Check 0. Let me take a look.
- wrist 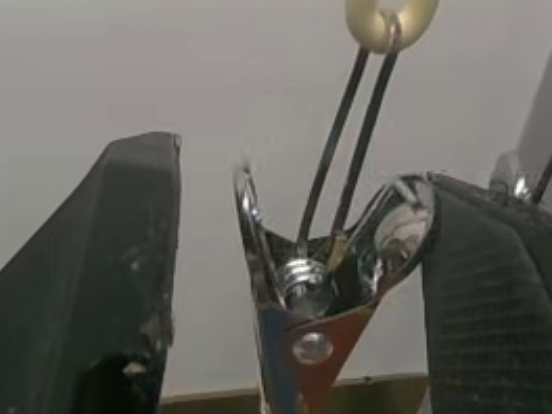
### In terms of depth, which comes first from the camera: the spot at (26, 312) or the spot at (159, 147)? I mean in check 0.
spot at (26, 312)

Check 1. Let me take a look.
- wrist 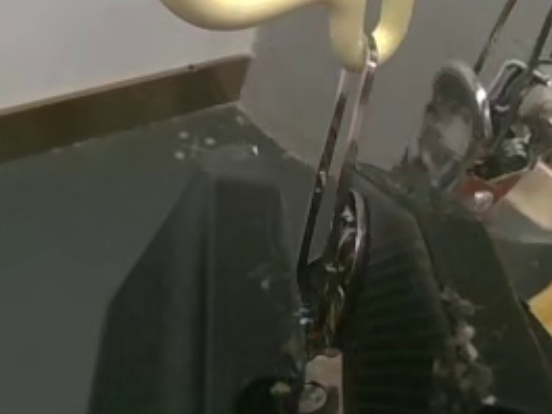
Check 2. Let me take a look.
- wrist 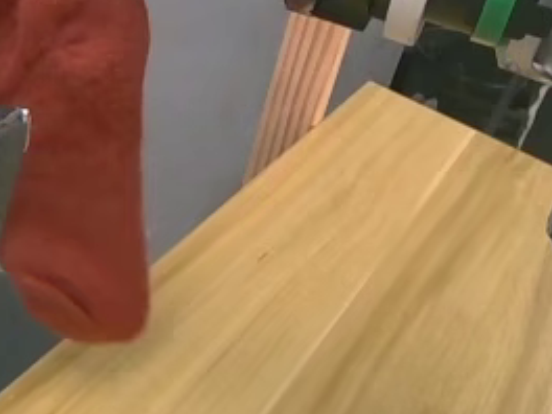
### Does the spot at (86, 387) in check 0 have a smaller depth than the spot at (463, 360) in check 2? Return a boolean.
true

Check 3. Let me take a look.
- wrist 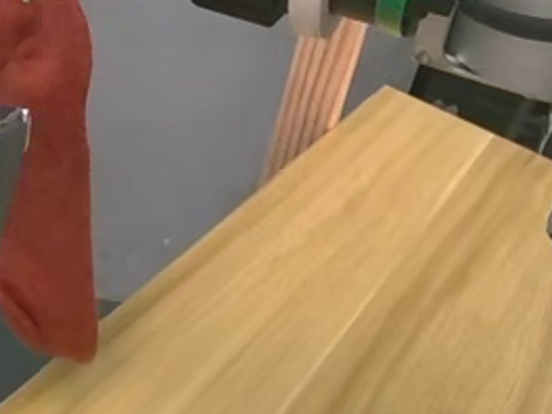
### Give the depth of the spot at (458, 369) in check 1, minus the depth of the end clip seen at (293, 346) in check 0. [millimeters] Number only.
-49

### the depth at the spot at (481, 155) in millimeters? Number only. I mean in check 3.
600

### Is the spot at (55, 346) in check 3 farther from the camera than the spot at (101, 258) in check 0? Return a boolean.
true

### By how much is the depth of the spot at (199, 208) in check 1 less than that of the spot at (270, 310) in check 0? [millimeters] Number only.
36

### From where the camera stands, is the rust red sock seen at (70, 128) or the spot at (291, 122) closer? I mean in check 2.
rust red sock seen at (70, 128)

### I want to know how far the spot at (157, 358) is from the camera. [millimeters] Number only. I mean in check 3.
419

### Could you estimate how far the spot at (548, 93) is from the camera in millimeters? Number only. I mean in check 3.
230

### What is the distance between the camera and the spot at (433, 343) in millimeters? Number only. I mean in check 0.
97

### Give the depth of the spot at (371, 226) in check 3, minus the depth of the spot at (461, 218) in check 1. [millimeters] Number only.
441

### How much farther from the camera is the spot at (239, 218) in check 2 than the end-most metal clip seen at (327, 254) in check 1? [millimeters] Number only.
424

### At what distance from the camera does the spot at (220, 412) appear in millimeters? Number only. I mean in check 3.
397

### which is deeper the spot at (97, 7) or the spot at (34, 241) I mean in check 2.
spot at (34, 241)

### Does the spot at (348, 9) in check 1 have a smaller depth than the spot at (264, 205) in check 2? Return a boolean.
true

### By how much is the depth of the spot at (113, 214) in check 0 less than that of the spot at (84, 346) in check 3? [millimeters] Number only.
291

